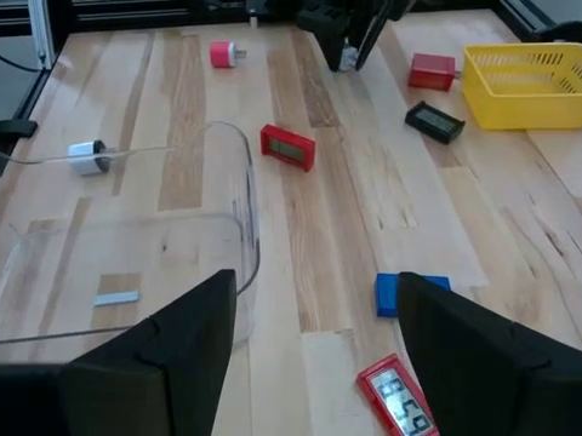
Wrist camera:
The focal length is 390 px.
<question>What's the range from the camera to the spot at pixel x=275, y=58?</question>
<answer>0.595 m</answer>
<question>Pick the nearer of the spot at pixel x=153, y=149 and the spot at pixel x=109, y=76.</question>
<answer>the spot at pixel x=153, y=149</answer>
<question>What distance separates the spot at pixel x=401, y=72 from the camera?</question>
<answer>0.574 m</answer>
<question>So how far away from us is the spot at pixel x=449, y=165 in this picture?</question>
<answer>0.455 m</answer>
